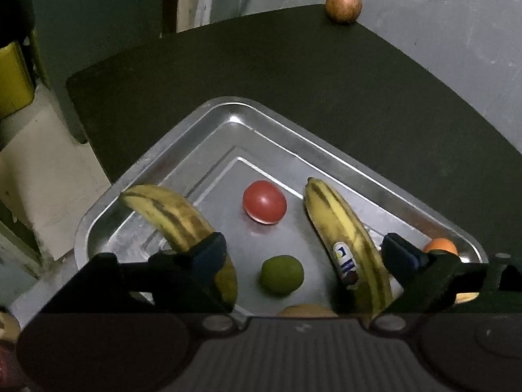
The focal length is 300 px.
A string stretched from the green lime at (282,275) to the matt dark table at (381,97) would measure 27.2 cm.
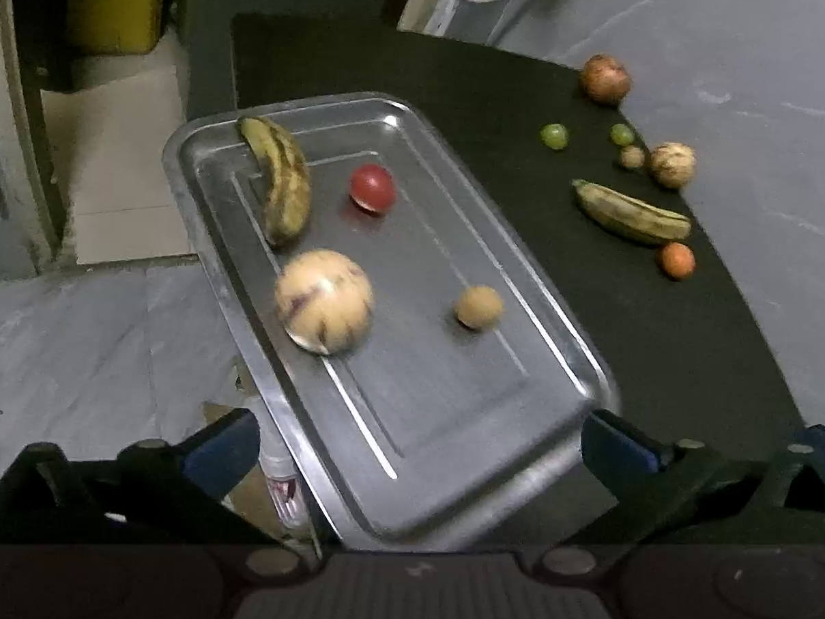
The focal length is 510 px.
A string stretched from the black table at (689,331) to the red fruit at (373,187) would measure 30.4 cm.
